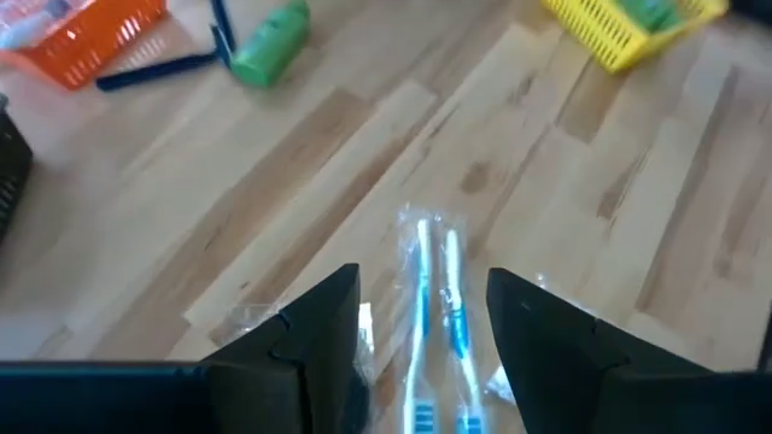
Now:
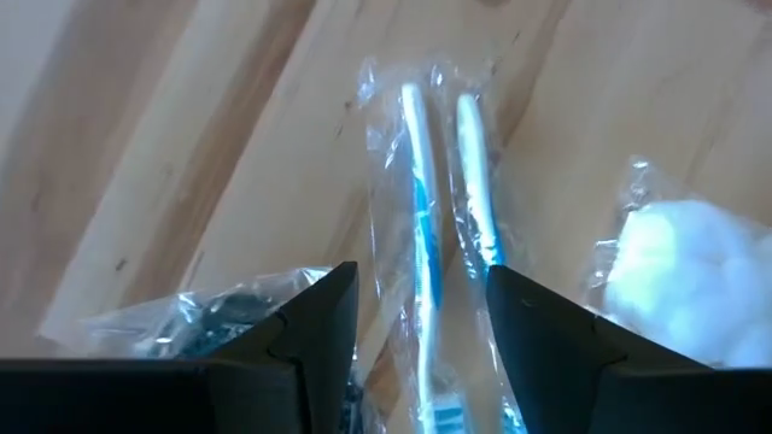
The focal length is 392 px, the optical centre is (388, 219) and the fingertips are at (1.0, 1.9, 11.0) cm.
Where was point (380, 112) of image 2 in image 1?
[406, 231]
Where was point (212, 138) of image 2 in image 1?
[313, 230]
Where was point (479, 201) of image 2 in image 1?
[454, 285]
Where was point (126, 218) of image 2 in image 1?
[255, 260]
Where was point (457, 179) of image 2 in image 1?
[443, 272]
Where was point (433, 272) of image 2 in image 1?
[425, 315]
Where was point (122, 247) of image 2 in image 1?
[248, 276]
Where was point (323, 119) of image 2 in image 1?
[375, 231]
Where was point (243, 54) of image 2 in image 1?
[338, 194]
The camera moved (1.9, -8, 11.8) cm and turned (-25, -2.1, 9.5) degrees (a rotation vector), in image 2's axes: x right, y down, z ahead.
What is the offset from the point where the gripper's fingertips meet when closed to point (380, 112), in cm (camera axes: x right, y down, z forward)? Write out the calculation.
In image 1: (406, 231)
Lens distortion: small
Without the rotation = (406, 231) rotated by (25, 2.1, -9.5) degrees = (410, 46)
Parallax in y = 46 - 112 = -66 px
Pixels from centre = 46 - 219 = -173 px
Depth = (focal length · move down - pixels from centre · move ahead) / parallax = (392 · (-8) - (-173) · 11.8) / (-66) = (-3136 - (-2041.4)) / (-66) = -1094.6 / (-66) = 16.6 cm
Right of the camera = (x - centre x) · depth / focal length = (380 - 388) · 16.6 / 392 = -0.3 cm
Down from the camera = (y - centre y) · depth / focal length = (112 - 219) · 16.6 / 392 = -4.5 cm
From the fingertips = (right, down, depth) - fingertips = (-0.3, -4.5, 16.6) - (1.0, 1.9, 11.0) = (-1.3, -6.4, 5.6) cm
Between the fingers? no
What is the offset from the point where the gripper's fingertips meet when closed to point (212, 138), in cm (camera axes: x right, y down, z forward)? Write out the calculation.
In image 1: (313, 230)
Lens distortion: small
Without the rotation = (313, 230) rotated by (25, 2.1, -9.5) degrees = (310, 63)
Parallax in x = 310 - 212 = 98 px
Pixels from centre = 310 - 388 = -78 px
Depth = (focal length · move right - pixels from centre · move ahead) / parallax = (392 · 1.9 - (-78) · 11.8) / 98 = (744.8 - (-920.4)) / 98 = 1665.2 / 98 = 17.0 cm
Right of the camera = (x - centre x) · depth / focal length = (212 - 388) · 17.0 / 392 = -7.6 cm
Down from the camera = (y - centre y) · depth / focal length = (138 - 219) · 17.0 / 392 = -3.5 cm
From the fingertips = (right, down, depth) - fingertips = (-7.6, -3.5, 17.0) - (1.0, 1.9, 11.0) = (-8.6, -5.4, 6.0) cm
Between the fingers? no
